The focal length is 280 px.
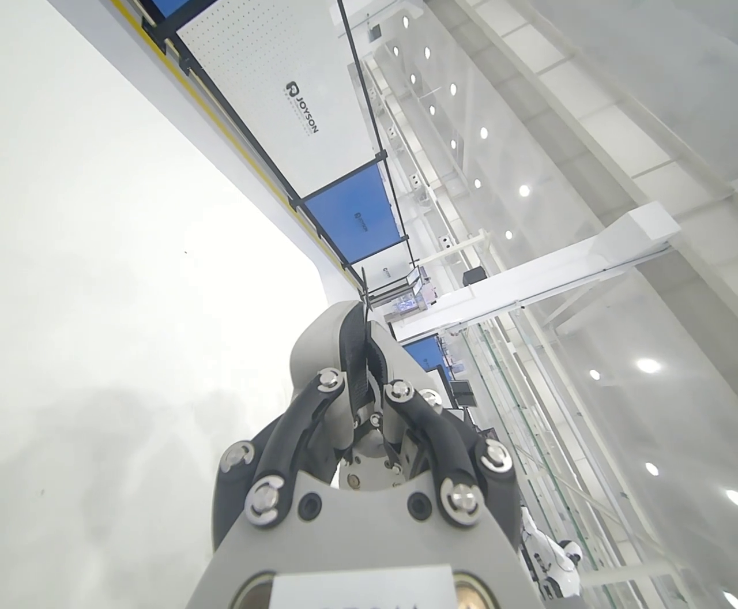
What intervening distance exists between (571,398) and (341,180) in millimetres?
4527

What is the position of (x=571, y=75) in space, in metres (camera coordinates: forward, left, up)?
(2.765, -2.297, 2.718)

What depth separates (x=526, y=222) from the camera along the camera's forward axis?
12.727 ft

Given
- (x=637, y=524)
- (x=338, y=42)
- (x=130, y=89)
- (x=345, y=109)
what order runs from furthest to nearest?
1. (x=637, y=524)
2. (x=345, y=109)
3. (x=338, y=42)
4. (x=130, y=89)

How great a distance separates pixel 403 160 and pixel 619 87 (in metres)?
3.108

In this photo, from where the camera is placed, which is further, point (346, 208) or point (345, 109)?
point (346, 208)

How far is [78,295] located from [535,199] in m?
4.576

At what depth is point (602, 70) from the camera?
2414 mm

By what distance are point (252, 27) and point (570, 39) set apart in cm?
328.1

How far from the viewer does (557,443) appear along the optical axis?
424.5 centimetres

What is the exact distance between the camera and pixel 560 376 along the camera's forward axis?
405.6 cm

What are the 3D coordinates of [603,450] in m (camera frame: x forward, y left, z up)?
(3.550, -3.358, -1.809)

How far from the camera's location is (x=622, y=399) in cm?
326.8

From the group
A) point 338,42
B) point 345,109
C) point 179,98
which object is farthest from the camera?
point 345,109

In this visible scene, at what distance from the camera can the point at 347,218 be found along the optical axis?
119.23 inches

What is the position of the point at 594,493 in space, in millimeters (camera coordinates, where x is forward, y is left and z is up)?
(3901, -3566, -2671)

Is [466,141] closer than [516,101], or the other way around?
[516,101]

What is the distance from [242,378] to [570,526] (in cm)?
616.3

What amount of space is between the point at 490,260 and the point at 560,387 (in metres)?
2.342

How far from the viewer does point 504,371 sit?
15.788 feet

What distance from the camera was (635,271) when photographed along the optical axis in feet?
9.075

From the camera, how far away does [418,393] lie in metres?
0.092

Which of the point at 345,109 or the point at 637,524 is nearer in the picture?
the point at 345,109
